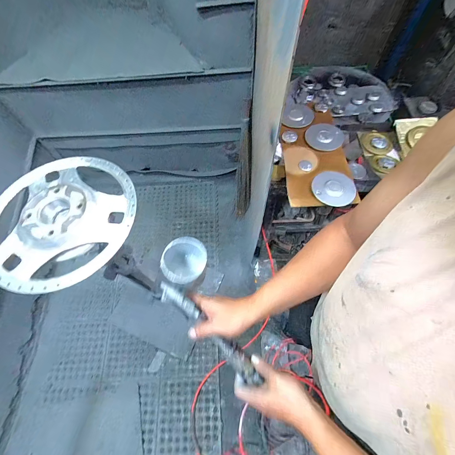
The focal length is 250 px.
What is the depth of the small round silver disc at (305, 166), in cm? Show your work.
Edges: (298, 166), (313, 166)
Actual size ≈ 5.6 cm
Size in pixels = 313 - 298 = 15 px
Depth = focal length × actual size / size in pixels = 250 × 5.6 / 15 = 93.3 cm
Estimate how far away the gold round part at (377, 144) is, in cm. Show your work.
Edges: (359, 143), (392, 143)
Actual size ≈ 13.4 cm
Size in pixels = 392 - 359 = 33 px
Depth = focal length × actual size / size in pixels = 250 × 13.4 / 33 = 101.5 cm
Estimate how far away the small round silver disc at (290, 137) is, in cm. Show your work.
Edges: (281, 136), (298, 136)
Actual size ≈ 6.7 cm
Size in pixels = 298 - 281 = 17 px
Depth = focal length × actual size / size in pixels = 250 × 6.7 / 17 = 98.5 cm
